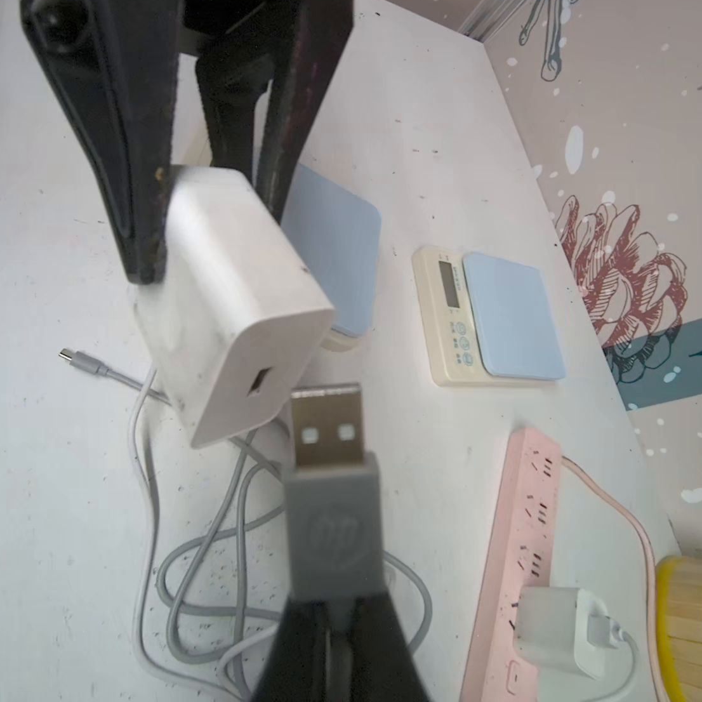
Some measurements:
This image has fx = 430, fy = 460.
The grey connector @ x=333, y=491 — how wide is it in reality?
About 0.015 m.

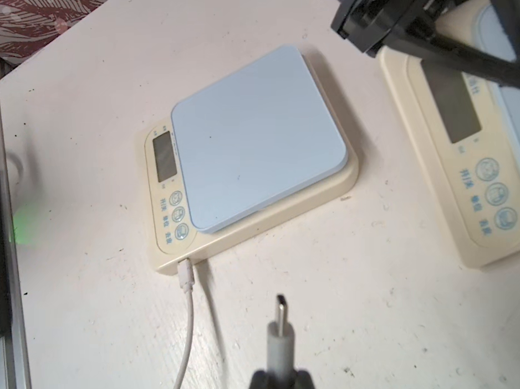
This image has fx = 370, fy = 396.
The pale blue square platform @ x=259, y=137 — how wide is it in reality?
About 0.123 m.

